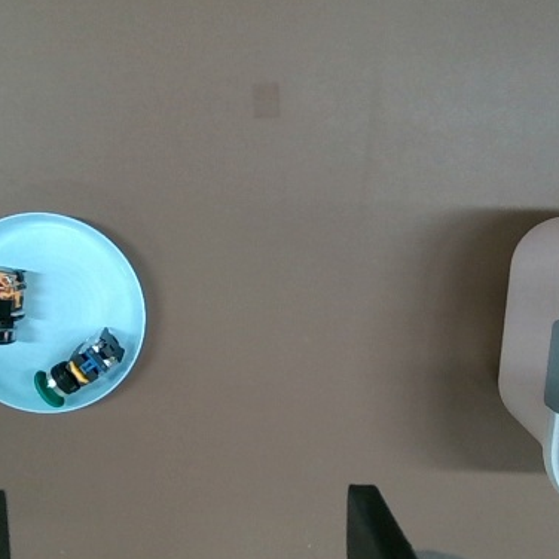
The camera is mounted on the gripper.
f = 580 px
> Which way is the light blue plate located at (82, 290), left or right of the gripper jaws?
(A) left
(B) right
(A)
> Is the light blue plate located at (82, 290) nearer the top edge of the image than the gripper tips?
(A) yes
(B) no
(A)
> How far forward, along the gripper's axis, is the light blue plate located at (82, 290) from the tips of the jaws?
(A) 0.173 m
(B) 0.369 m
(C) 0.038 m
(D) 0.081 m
(B)
